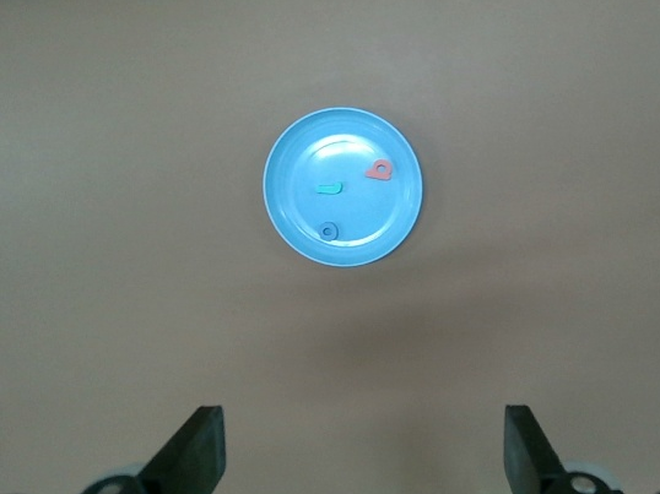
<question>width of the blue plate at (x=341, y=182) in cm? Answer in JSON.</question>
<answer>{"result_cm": 19.8}</answer>
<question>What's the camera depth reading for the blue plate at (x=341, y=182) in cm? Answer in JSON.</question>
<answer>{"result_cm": 60.7}</answer>
